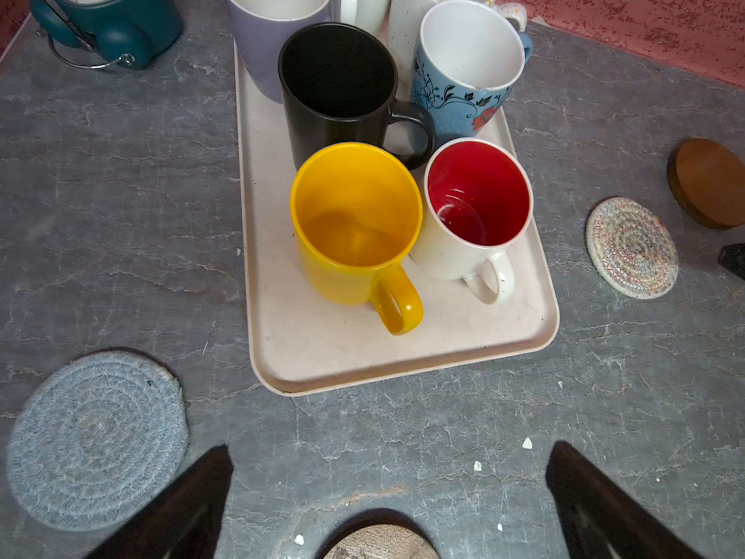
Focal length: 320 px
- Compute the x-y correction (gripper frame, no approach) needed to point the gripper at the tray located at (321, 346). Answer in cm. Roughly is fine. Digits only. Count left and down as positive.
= (5, 8)
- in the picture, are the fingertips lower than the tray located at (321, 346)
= yes
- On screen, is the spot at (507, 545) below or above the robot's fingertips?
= below
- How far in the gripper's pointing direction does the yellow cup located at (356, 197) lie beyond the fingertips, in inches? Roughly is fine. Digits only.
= 8
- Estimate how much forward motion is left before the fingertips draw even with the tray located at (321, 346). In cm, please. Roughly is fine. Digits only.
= 15
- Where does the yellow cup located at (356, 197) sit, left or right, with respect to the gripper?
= left
